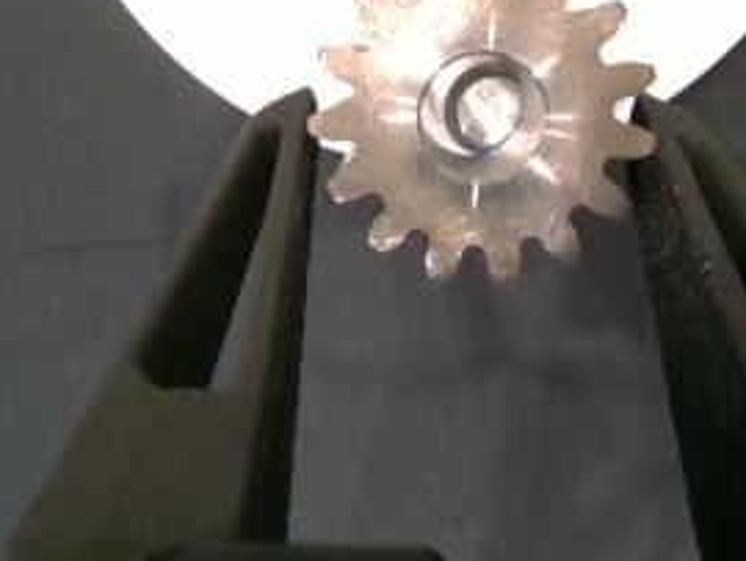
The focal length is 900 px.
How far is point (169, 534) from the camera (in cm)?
6.6
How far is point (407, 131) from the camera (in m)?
0.11
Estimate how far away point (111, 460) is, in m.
0.07
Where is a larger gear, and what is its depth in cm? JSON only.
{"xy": [479, 122], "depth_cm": 10.7}
